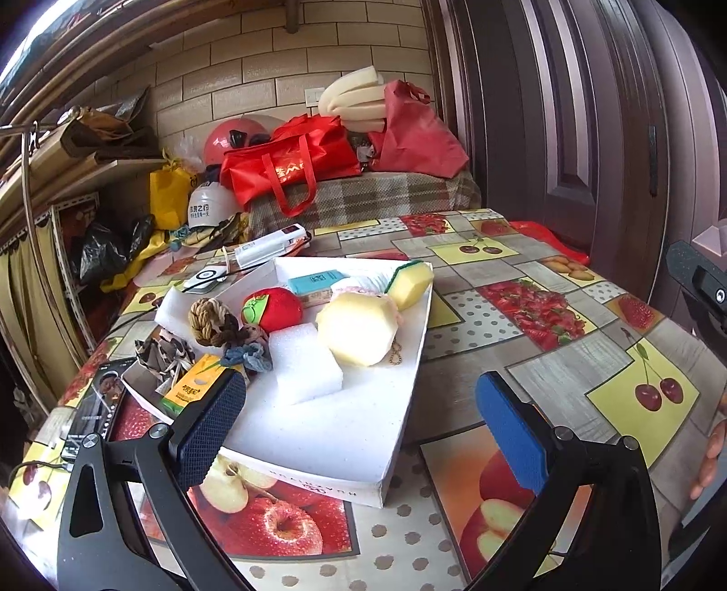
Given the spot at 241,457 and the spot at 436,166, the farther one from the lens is the spot at 436,166.
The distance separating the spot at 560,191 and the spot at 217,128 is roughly 1149 millimeters.
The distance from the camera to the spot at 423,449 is 170 millimeters.
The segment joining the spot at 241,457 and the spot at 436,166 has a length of 830 millimeters.
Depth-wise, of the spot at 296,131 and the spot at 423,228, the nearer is the spot at 423,228.
